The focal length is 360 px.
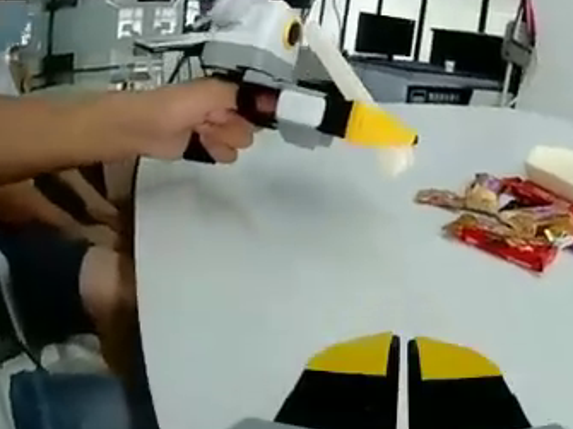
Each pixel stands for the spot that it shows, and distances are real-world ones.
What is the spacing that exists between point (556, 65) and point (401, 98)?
1.276 m

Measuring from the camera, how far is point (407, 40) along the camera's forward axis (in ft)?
8.538

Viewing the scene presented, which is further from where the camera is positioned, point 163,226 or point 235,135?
point 235,135

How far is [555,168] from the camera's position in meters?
0.363

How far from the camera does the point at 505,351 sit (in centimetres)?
14.9

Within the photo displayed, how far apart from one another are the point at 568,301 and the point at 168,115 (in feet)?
1.039

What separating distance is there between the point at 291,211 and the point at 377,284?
0.107m

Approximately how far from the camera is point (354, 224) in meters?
0.274

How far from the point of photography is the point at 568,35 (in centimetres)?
175.7

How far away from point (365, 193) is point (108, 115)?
0.236 metres

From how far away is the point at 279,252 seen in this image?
239 millimetres

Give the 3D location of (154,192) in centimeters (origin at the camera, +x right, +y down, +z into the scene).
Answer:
(-12.3, -1.7, 31.8)

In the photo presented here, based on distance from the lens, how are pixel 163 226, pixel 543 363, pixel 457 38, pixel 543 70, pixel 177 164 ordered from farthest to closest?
1. pixel 457 38
2. pixel 543 70
3. pixel 177 164
4. pixel 163 226
5. pixel 543 363

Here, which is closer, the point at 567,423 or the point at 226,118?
the point at 567,423

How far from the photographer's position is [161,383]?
0.143 m

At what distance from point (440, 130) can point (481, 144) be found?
89 millimetres

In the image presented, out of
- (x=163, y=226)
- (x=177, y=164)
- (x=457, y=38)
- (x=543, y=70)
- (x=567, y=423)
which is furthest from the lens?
(x=457, y=38)

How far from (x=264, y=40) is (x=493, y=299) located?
23.8 centimetres

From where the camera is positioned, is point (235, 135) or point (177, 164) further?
point (177, 164)

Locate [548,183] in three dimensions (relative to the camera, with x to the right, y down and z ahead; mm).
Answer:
(264, -27, 297)

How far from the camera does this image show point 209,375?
14.9 centimetres

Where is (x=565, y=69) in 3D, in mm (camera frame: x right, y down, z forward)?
(1960, -1050, 1863)

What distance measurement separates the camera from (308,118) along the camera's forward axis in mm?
236
